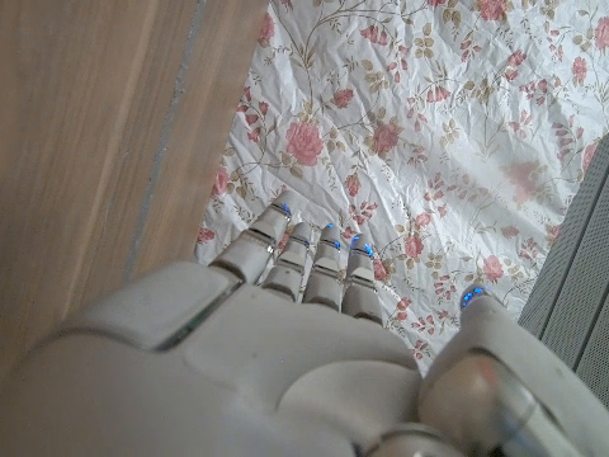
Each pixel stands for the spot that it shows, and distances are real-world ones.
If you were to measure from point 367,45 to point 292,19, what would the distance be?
0.150 meters

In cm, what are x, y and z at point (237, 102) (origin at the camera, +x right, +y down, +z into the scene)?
(-12.0, -22.1, 57.8)

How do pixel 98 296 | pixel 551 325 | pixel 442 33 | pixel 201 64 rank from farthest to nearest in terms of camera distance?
1. pixel 551 325
2. pixel 442 33
3. pixel 201 64
4. pixel 98 296

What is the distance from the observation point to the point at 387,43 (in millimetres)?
564

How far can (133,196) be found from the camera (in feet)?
1.062

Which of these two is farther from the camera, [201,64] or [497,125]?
[497,125]

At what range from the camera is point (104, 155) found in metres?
0.259

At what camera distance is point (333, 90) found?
58.8 centimetres

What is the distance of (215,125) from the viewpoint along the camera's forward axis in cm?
49.5

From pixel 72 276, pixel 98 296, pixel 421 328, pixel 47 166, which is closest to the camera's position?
pixel 47 166

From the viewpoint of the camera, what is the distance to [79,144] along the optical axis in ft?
0.752

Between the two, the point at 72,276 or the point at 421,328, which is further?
the point at 421,328

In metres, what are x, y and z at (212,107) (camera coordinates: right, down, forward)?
(-0.131, -0.166, 0.458)

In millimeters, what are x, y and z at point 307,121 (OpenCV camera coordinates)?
(12, -203, 598)

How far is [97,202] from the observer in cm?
26.9

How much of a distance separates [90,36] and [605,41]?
3.073 feet

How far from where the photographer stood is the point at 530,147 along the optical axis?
0.596m

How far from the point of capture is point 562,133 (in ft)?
1.904

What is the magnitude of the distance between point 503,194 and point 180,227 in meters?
0.689

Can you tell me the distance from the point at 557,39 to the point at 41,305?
92.1 centimetres

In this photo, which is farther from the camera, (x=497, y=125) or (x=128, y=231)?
(x=497, y=125)

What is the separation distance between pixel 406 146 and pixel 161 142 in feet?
1.526

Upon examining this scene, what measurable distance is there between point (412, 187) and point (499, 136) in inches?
8.95
